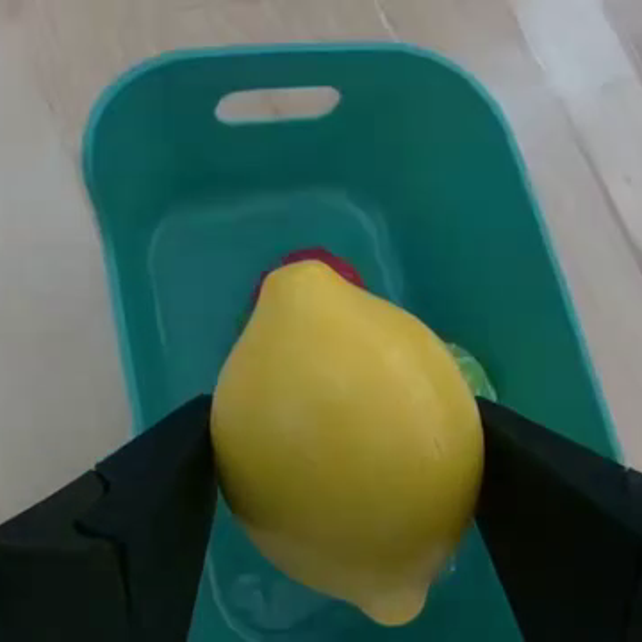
State the lateral offset of the tupperware at (x=129, y=268) with respect to the gripper tips.
1) left by 5 centimeters 2) right by 5 centimeters
1
What up/down adjustment of the end effector, in its own frame, centers it on the tupperware at (x=129, y=268) (centimeters)? Round it.
up by 2 centimeters
If the end effector travels 10 centimeters straight along where it's pointed, does it stop short of the tupperware at (x=129, y=268)?
1) No 2) Yes
1
